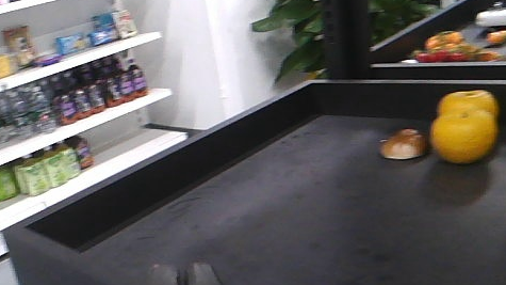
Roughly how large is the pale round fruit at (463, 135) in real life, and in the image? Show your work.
Real size: about 7.6 cm
Endpoints: (460, 111), (468, 163)
Size in pixels = sqrt((468 - 460)^2 + (163 - 111)^2) = 53 px
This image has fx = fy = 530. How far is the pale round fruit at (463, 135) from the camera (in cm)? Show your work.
Distance from the camera = focal length * real size / size in pixels = 530 * 7.6 / 53 = 76.0 cm
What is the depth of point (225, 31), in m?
2.689
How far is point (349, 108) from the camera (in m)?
1.063
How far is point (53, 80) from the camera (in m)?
2.620
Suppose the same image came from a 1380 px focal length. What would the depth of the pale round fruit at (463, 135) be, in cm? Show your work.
Distance from the camera = focal length * real size / size in pixels = 1380 * 7.6 / 53 = 197.9 cm
